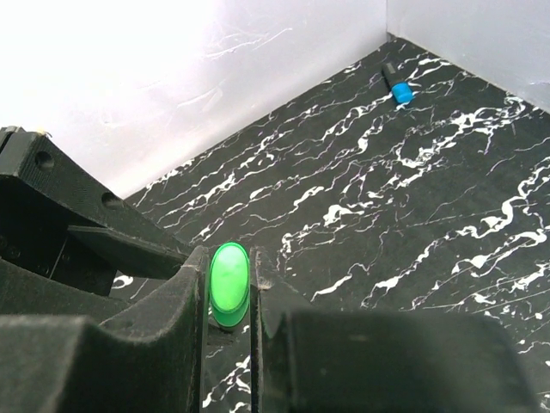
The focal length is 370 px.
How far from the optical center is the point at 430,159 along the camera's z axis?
0.56 metres

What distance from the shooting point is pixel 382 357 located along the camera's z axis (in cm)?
3.2

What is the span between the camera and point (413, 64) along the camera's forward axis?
27.28 inches

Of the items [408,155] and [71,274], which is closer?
[71,274]

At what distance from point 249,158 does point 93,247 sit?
480mm

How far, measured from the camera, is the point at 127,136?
61.2cm

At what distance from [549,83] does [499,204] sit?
20.6 centimetres

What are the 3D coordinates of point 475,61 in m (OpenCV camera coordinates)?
(0.331, -0.240, 0.638)

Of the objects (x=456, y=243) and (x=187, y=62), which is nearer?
(x=456, y=243)

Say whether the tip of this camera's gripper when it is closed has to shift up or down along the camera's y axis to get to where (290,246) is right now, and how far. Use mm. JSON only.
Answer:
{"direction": "down", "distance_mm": 37}

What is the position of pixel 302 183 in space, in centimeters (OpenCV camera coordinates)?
(4.1, -3.6, 58.8)

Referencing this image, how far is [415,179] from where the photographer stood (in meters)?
0.55

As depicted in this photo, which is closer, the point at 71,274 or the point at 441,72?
the point at 71,274

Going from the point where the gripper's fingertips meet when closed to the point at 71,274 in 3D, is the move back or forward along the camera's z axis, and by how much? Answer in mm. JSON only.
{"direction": "forward", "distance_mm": 21}

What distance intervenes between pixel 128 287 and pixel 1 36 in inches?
14.48

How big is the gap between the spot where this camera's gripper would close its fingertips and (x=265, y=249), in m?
0.39

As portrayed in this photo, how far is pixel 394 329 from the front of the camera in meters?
0.03

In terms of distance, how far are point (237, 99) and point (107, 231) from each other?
567 mm

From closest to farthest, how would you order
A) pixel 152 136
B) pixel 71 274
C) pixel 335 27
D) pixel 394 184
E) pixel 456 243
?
pixel 71 274
pixel 456 243
pixel 394 184
pixel 152 136
pixel 335 27

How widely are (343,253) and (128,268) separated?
0.36 meters

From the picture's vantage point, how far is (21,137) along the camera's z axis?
0.14 metres

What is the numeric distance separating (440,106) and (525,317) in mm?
347

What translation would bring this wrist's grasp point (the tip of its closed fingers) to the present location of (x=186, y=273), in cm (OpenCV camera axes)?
(-0.8, 0.0, -4.1)

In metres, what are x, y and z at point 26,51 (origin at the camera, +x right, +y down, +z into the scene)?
(-0.322, -0.201, 0.460)

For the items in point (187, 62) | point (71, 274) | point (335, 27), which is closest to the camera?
point (71, 274)

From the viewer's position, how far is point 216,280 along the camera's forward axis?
0.438ft

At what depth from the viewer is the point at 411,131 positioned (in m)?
0.60
